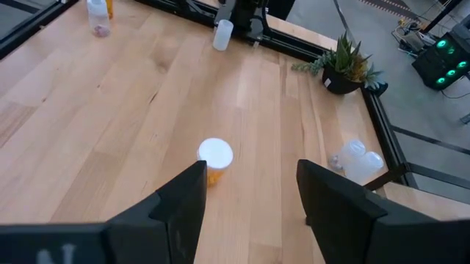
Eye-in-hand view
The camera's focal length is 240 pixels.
* **the white cap at (x=214, y=151) measured width:** 45 mm
* **camera range to the white bottle at (x=98, y=17):** 436 mm
